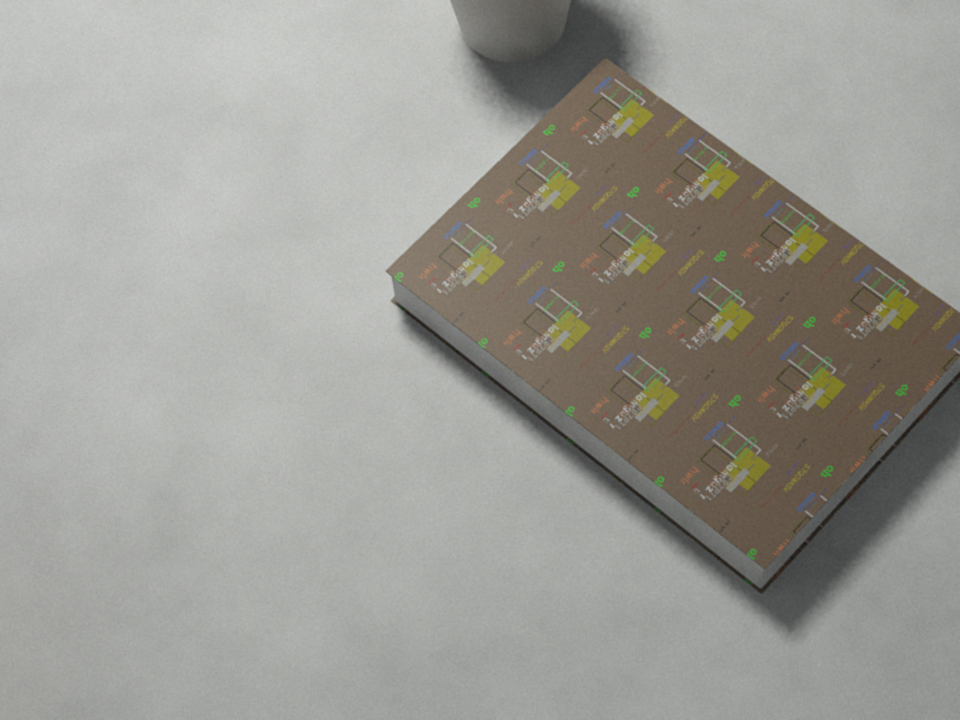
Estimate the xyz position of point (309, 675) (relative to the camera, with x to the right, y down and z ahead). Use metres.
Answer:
(-0.081, 0.149, 1.235)

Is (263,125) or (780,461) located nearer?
(780,461)

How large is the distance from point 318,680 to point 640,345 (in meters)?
0.224

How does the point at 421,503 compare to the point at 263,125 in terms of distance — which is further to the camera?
the point at 263,125

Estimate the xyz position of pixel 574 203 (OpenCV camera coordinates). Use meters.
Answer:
(0.047, -0.079, 1.308)

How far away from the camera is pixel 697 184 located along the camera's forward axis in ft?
4.296

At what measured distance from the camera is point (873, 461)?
49.69 inches

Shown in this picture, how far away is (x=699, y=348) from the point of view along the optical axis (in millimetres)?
1267

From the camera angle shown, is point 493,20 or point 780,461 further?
point 493,20

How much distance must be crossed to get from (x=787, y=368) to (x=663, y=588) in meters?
0.122

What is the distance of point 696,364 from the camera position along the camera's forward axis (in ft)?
4.145

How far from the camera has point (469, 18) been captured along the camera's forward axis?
4.438 ft

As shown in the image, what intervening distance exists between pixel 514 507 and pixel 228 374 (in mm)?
162

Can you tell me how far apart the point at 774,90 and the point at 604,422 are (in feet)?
0.752

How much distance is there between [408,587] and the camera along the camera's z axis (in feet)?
4.109

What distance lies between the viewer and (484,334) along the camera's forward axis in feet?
4.190

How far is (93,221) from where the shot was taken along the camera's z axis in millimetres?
1356

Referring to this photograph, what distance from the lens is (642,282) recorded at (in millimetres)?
1286

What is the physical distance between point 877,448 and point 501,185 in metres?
0.231

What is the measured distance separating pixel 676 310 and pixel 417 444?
0.143 meters

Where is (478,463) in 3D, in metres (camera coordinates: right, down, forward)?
(-0.001, 0.051, 1.281)
